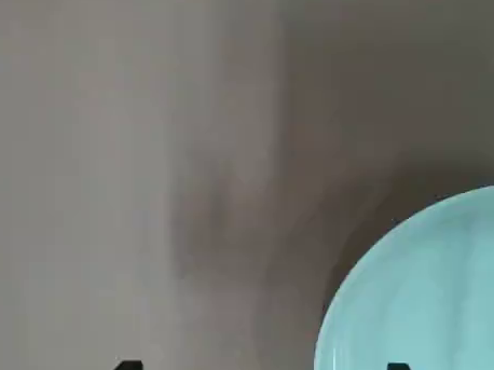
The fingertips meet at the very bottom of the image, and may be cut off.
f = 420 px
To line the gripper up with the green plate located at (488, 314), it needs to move 11.8 cm right.
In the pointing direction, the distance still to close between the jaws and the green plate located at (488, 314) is 8.0 cm.
